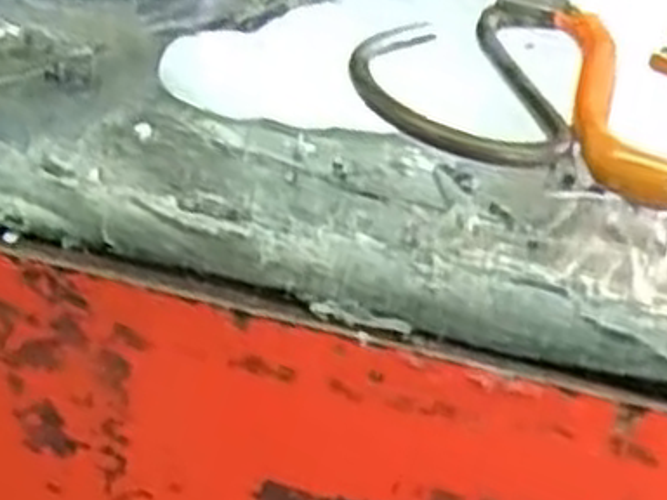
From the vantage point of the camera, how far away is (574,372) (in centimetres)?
24.9

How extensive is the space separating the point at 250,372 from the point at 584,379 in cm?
6.8

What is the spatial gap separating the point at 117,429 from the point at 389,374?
65mm

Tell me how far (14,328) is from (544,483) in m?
0.117

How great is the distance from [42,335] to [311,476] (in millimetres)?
66

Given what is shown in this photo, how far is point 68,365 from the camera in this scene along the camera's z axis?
0.269m

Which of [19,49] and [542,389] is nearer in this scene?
[542,389]

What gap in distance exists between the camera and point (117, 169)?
0.274 metres

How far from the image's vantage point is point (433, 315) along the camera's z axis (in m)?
0.252

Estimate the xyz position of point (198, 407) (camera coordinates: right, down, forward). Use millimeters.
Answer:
(-29, 34, 267)

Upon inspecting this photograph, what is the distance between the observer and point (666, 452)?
0.817ft

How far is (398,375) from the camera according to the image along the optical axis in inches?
10.01

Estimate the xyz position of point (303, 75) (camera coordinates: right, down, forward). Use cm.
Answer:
(-0.8, -4.5, 32.0)

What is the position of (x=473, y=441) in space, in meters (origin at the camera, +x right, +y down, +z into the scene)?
(0.028, 0.039, 0.258)

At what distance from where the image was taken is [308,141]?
31.1 centimetres

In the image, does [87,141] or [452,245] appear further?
[87,141]

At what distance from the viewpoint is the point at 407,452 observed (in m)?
0.262

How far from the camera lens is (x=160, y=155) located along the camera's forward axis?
0.285 meters

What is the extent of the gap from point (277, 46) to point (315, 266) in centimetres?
9.0

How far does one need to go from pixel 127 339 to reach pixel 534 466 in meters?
0.089
